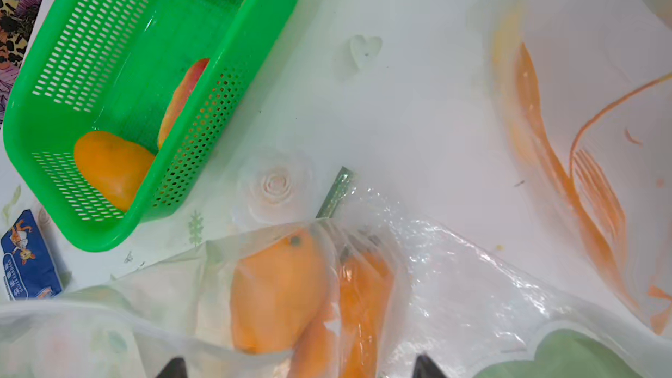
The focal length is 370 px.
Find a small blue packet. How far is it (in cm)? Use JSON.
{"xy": [28, 258], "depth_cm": 48.4}
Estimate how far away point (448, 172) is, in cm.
31.9
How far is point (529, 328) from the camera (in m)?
0.28
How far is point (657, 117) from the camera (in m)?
0.14
